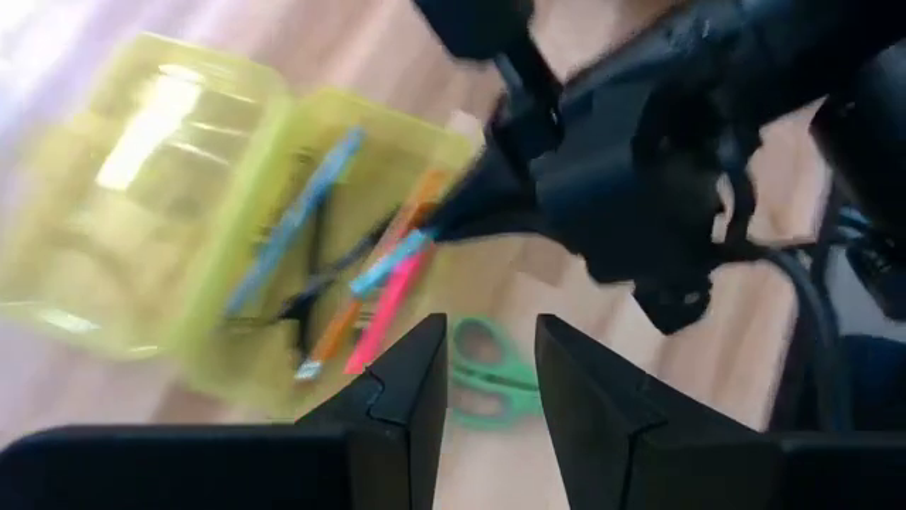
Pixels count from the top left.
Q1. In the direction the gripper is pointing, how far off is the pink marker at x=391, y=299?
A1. 20.3 cm

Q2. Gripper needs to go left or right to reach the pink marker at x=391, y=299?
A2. left

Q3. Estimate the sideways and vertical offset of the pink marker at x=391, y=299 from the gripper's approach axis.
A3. left 5.7 cm, down 8.4 cm

